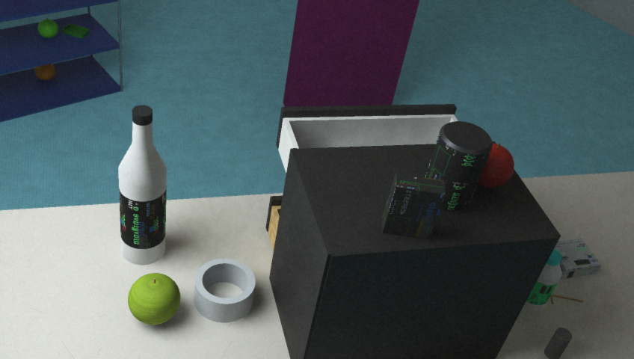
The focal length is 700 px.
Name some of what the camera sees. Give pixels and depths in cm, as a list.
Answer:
- bottle (142, 194): 111.1 cm
- can (459, 161): 94.0 cm
- cylinder (558, 343): 116.8 cm

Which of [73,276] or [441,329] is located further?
[73,276]

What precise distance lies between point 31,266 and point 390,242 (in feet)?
2.074

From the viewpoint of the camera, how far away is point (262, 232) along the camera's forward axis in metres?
1.322

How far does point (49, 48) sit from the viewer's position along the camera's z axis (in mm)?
2670

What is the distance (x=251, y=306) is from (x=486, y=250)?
423 millimetres

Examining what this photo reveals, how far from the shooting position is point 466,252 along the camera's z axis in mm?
959

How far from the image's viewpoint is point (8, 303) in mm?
1113

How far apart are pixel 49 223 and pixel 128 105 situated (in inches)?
65.30

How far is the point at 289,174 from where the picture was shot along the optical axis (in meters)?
1.064

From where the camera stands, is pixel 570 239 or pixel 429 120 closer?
pixel 429 120

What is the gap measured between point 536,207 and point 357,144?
335 millimetres

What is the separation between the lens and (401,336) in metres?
1.058

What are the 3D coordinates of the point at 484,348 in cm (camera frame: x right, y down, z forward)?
(27.4, 27.7, 114.3)

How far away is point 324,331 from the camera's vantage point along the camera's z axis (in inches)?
39.33

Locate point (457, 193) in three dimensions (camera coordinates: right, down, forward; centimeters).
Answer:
(19.7, 1.9, 97.4)

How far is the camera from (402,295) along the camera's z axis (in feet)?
3.240

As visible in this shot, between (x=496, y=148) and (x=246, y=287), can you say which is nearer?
(x=496, y=148)
